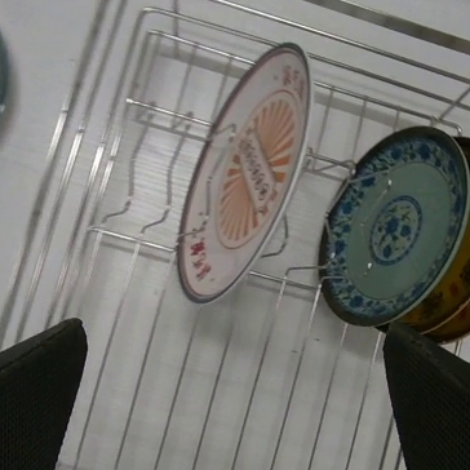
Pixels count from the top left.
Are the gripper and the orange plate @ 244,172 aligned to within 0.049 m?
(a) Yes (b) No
b
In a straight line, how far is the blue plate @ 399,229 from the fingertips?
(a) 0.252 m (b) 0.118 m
a
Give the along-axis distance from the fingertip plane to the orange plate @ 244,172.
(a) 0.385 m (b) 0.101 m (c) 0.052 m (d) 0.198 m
d
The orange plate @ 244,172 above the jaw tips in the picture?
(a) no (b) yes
b
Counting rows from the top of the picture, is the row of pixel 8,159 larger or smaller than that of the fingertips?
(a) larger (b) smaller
b
